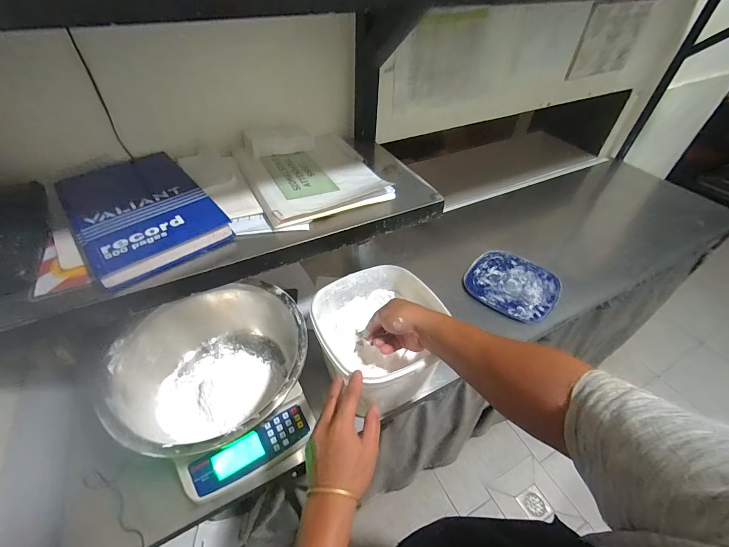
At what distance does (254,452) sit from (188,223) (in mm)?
384

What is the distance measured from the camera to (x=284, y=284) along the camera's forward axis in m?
0.855

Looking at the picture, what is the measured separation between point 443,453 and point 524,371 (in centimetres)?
90.6

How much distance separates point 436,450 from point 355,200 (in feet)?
2.934

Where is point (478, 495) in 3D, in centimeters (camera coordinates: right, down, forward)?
(42.3, 82.4, 121.4)

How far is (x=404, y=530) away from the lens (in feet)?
3.548

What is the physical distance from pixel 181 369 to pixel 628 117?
1.658 m

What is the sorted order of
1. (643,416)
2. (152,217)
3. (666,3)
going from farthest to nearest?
(666,3) → (152,217) → (643,416)

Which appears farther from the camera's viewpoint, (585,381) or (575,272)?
(575,272)

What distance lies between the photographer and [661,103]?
4.607 ft

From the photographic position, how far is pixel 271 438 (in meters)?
0.548

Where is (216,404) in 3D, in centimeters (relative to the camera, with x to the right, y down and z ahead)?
(-24.6, 21.6, 54.1)

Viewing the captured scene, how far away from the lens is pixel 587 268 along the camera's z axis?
156.2cm

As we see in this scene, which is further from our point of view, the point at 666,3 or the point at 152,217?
the point at 666,3

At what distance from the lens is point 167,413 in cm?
52.7

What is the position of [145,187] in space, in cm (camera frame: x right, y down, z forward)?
(-43.1, -16.9, 64.3)

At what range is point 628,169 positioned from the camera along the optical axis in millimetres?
1320

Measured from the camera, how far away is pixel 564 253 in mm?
1624

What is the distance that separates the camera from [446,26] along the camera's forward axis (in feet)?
2.405

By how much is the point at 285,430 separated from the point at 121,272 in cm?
35.2

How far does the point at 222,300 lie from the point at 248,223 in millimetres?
211

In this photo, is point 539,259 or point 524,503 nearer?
point 524,503

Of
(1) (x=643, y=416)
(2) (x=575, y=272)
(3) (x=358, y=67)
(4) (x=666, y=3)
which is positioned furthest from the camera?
(2) (x=575, y=272)
